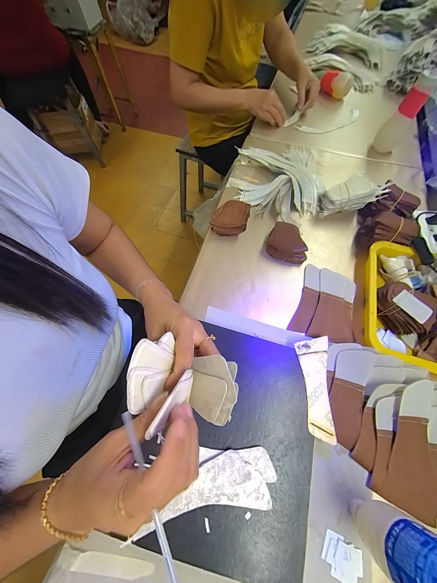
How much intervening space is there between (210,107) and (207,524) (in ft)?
3.233

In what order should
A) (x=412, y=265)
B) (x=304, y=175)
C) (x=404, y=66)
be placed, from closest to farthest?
1. (x=412, y=265)
2. (x=304, y=175)
3. (x=404, y=66)

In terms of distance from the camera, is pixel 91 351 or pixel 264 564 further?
pixel 264 564

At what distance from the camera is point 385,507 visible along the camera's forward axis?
0.259 metres

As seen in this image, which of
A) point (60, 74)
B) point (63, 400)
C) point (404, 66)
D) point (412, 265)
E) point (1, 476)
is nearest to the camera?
point (1, 476)

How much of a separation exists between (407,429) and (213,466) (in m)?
0.311

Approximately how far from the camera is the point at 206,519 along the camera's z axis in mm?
281

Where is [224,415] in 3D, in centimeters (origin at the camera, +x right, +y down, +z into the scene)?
(0.5, 12.0, 20.2)

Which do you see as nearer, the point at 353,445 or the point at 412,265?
the point at 353,445

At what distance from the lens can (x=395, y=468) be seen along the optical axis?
1.046ft

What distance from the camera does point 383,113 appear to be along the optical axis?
2.457 ft

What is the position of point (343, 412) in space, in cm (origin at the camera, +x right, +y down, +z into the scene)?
(21.2, 20.4, 35.3)

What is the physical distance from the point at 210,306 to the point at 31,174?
1.029 feet

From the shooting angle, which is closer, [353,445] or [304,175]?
[353,445]

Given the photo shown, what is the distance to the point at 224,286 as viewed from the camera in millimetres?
446

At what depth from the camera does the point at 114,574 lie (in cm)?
27.2

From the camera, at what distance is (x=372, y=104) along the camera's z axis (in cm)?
77.0

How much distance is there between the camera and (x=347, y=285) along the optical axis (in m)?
0.448

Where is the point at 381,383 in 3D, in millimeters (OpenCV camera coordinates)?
(274, 154, 351)

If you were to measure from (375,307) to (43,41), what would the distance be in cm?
197.1

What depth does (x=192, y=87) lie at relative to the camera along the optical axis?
63.8 centimetres

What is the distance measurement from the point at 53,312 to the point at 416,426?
1.722ft

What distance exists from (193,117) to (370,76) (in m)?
0.729
